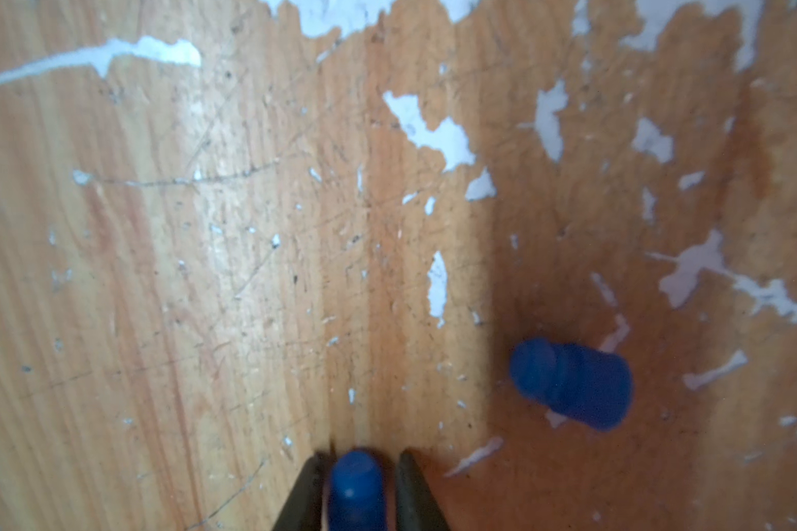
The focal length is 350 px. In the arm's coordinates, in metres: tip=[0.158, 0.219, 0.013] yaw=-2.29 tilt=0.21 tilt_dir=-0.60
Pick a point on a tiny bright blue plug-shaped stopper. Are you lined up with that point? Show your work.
Tiny bright blue plug-shaped stopper: at (358, 512)
Going straight down, the gripper lands at: (362, 475)
Offset right in the image: about -0.001 m
Offset up in the image: about -0.001 m
Image right, in the arm's axes = (cos(yaw), sin(yaw)) = (cos(-2.29), sin(-2.29)) = (-0.659, -0.752)
Image up, in the arm's axes = (-sin(yaw), cos(yaw)) = (0.752, -0.659)
Move = offset right * image right + offset up * image up = -0.001 * (-0.659, -0.752) + (-0.001) * (0.752, -0.659) = (0.000, 0.001) m
Target = tip + move = (0.158, 0.219) + (0.000, 0.001) = (0.158, 0.220) m
Distance to move = sqrt(0.000^2 + 0.001^2) = 0.001 m
Lined up (within 0.02 m)? 0.001 < 0.02, so yes
